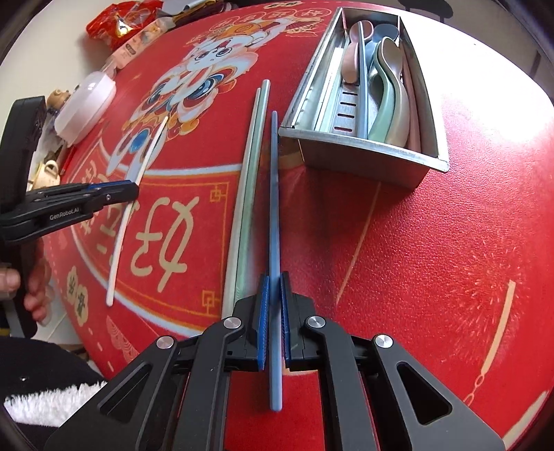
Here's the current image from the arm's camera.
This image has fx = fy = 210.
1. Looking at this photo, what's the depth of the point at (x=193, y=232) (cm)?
about 16 cm
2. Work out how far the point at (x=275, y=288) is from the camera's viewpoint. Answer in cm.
about 12 cm
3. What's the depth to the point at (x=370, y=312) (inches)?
about 4 in
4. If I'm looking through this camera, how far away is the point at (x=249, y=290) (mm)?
about 132 mm
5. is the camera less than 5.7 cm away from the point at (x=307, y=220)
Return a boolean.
false
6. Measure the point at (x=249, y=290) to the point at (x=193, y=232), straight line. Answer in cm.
about 6 cm
